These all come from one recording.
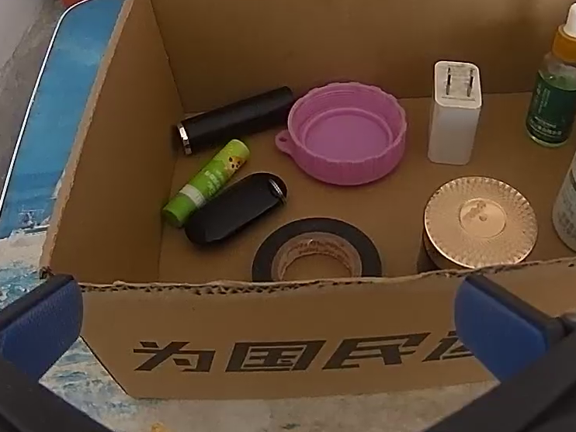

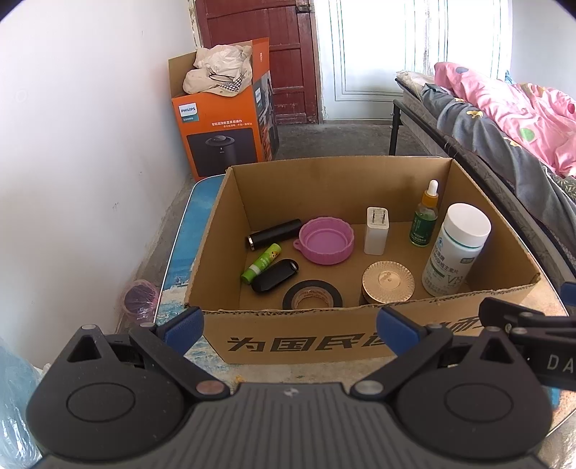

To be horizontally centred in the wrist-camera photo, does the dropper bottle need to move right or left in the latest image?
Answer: Left.
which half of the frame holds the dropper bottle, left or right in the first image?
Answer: Right.
